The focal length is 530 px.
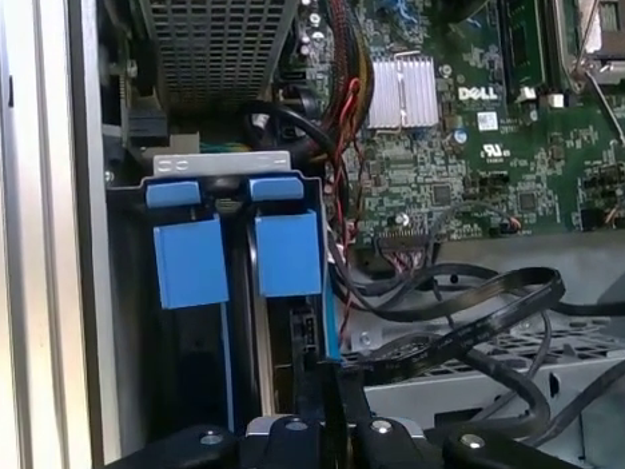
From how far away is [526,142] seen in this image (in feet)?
1.14

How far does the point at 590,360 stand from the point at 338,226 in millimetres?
144

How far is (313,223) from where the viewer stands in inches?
6.86

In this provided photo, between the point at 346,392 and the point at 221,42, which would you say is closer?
the point at 346,392

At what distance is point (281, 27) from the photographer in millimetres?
195

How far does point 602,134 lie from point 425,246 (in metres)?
0.15

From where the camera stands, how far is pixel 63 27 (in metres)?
0.30

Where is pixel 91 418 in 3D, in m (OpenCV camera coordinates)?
(-0.063, 0.053, 0.148)

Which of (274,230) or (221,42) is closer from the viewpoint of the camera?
(274,230)

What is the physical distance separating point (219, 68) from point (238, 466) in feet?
0.58

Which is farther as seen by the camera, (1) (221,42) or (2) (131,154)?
(1) (221,42)

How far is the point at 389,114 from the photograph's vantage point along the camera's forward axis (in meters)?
0.32

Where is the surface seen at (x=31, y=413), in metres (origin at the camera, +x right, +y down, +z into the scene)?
(-0.157, 0.100, 0.286)

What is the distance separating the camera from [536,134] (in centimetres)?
34.9

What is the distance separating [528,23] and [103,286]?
297mm

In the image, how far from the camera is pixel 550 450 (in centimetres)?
25.0

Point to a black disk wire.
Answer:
[474,334]

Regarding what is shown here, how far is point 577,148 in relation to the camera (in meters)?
0.36
